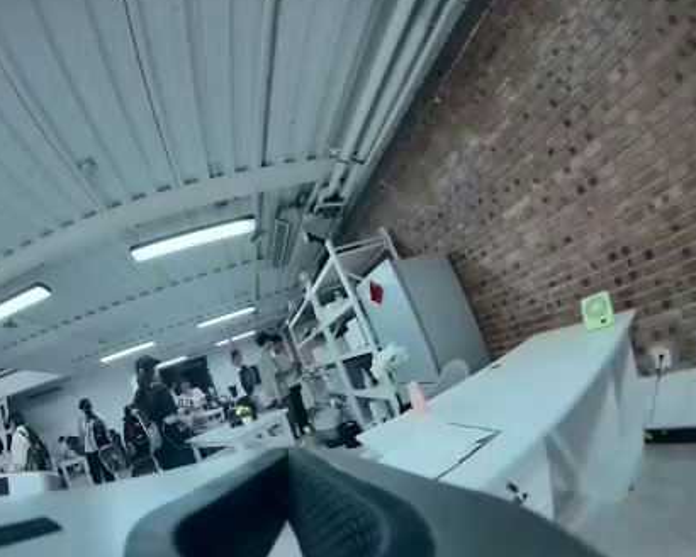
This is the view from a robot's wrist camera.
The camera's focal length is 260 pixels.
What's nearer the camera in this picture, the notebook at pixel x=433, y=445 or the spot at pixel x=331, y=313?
the notebook at pixel x=433, y=445

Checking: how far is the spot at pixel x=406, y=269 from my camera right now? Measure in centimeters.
around 183.3 cm

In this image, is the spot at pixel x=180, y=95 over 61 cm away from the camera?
yes

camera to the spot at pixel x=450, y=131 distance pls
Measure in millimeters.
around 1779 mm

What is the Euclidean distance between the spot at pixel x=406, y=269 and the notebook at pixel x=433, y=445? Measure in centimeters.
around 130.8 cm

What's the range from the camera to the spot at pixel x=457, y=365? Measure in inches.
around 56.5 in

